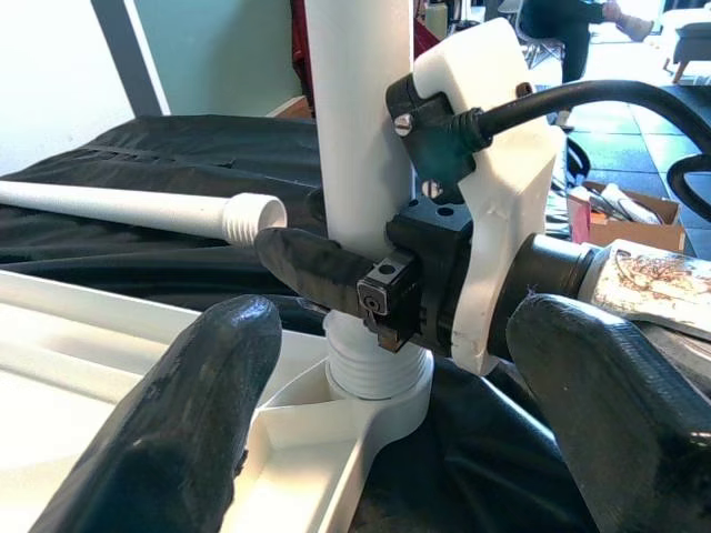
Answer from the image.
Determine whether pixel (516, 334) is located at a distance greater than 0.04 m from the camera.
yes
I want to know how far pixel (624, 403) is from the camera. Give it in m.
around 0.067 m
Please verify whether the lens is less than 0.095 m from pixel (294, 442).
no
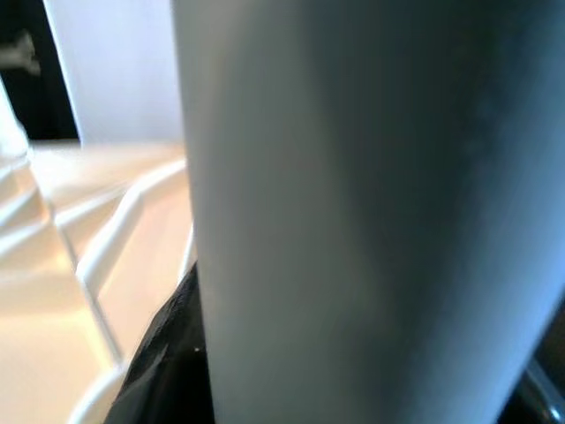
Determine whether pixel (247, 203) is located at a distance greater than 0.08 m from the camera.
no
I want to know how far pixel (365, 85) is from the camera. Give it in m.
around 0.039 m
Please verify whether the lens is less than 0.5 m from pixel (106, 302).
yes
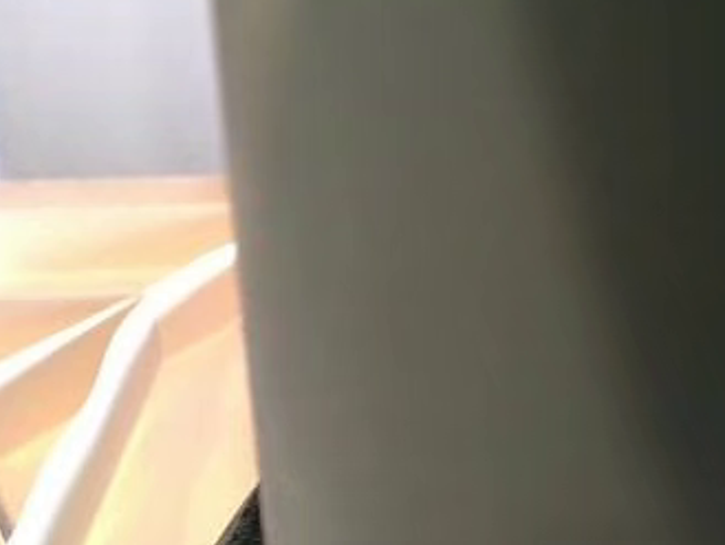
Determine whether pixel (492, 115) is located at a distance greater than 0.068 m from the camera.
no
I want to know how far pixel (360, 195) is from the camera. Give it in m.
around 0.055 m
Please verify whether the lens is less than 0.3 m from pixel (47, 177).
no
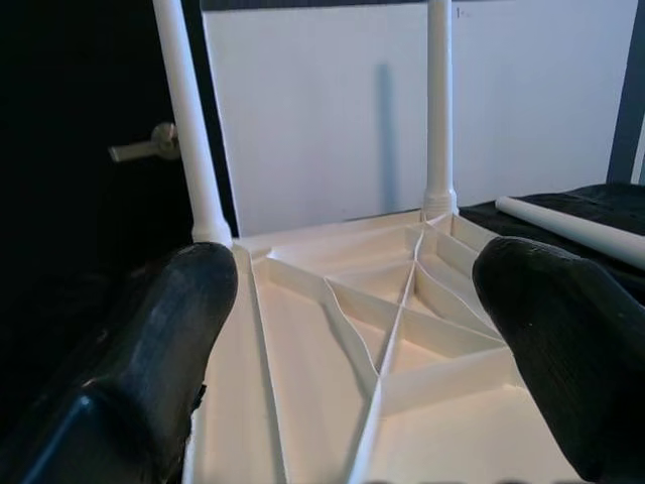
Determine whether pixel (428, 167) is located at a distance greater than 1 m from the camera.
no
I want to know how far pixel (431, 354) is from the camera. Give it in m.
around 0.334 m
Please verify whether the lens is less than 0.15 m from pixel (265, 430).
no
